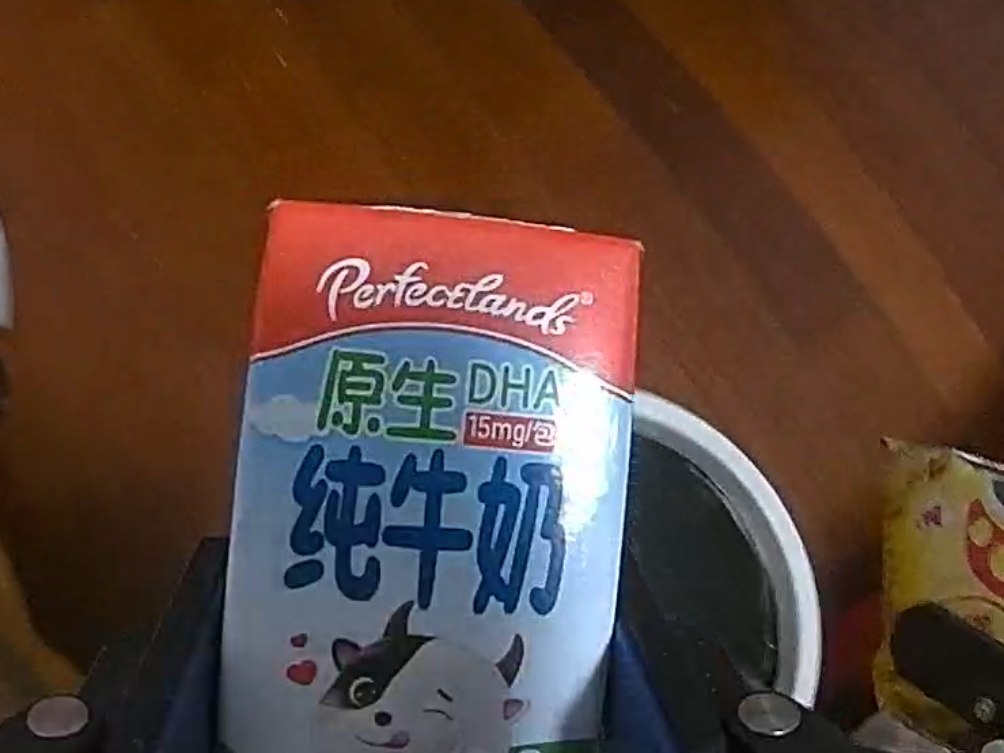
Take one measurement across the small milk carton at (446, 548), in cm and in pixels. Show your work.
Physical size ≈ 4.8 cm
Edges: (231, 527), (618, 566)
Apparent size = √((618 − 231)² + (566 − 527)²) = 389 px
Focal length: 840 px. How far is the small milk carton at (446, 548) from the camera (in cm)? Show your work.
Distance from the camera = focal length × physical size ÷ apparent size = 840 × 4.8 ÷ 389 = 10.4 cm
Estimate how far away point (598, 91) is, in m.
0.835
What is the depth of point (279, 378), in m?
0.101
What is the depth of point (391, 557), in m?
0.097
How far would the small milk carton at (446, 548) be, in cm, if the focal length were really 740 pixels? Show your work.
Distance from the camera = focal length × physical size ÷ apparent size = 740 × 4.8 ÷ 389 = 9.1 cm
